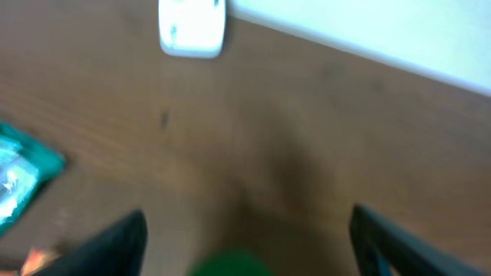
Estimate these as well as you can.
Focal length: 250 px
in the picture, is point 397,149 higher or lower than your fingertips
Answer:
higher
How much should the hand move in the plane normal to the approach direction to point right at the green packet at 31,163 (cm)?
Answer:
19.8 to the left; 4.7 down
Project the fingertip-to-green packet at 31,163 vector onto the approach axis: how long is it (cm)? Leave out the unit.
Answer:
12.6
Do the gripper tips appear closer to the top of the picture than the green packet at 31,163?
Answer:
no
